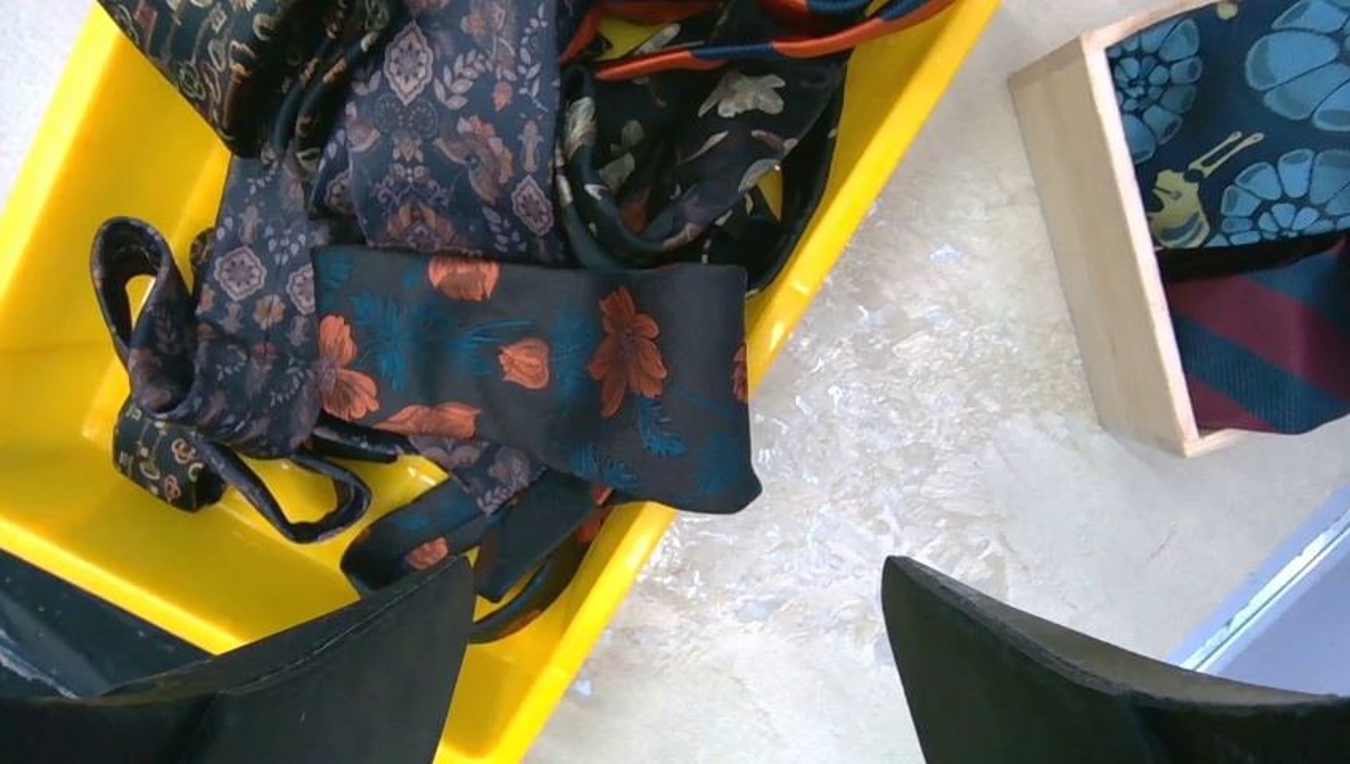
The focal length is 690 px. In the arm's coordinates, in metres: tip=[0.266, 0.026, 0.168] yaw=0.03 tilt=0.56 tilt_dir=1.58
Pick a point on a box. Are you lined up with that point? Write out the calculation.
Box: pixel (199, 572)
Going straight down, the gripper lands at: (673, 473)
Offset right in the picture ~ -0.194 m
Offset up in the picture ~ -0.061 m
Picture right, in the arm's axes = (cos(yaw), sin(yaw)) = (cos(0.03), sin(0.03)) = (1.000, 0.030)
Picture up, in the arm's axes = (-sin(yaw), cos(yaw)) = (-0.030, 1.000)
Move = offset right * picture right + offset up * picture up = -0.194 * (1.000, 0.030) + (-0.061) * (-0.030, 1.000) = (-0.192, -0.067) m
New position = tip + move = (0.266, 0.026) + (-0.192, -0.067) = (0.074, -0.041) m
Length of the move = sqrt((-0.192)**2 + (-0.067)**2) = 0.203 m
Lined up (within 0.02 m)? 0.203 >= 0.02, so no
